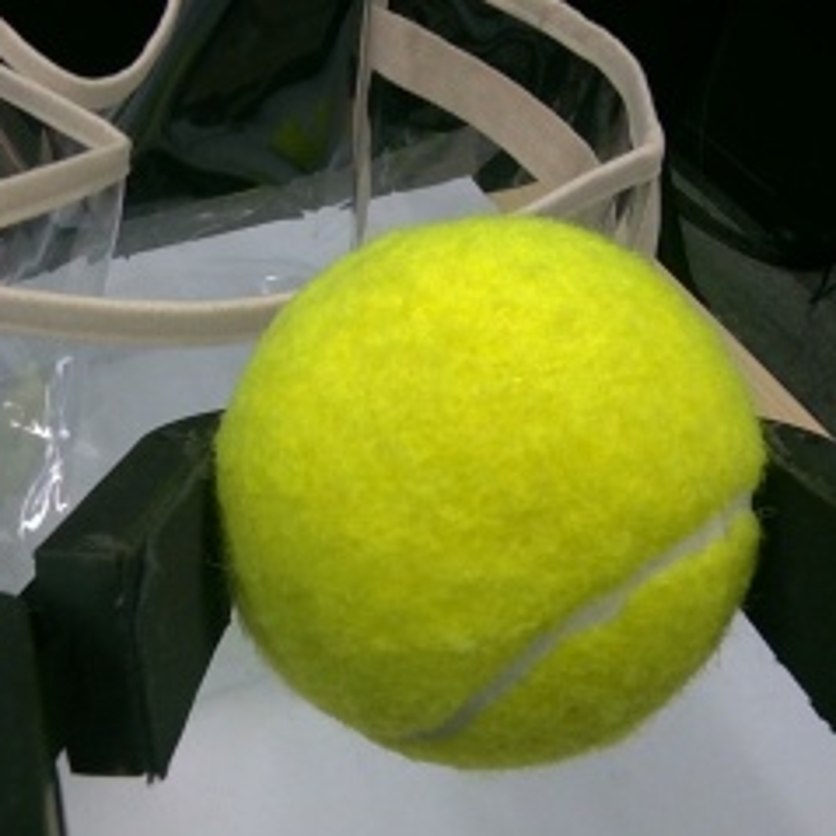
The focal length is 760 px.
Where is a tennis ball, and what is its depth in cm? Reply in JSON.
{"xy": [491, 452], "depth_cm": 7.1}
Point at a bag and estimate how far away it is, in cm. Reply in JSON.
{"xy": [330, 134], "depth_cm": 38.1}
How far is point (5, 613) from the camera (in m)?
0.066
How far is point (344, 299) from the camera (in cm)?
8.1
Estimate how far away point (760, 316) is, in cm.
146.9
